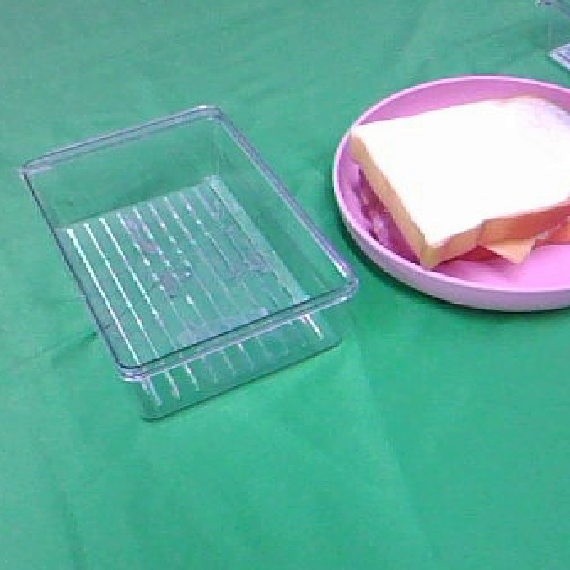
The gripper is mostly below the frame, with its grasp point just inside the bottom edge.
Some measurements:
Depth-wise, along the approach, the plate at <560, 275> lies in front of the fingers by three hundred seventy-four millimetres.
Straight-line range from the fingertips to the bread slice at <466, 174>: four hundred twenty-three millimetres.
I need to move sideways to line up with the plate at <560, 275>, and the move is one hundred sixty-eight millimetres to the right.
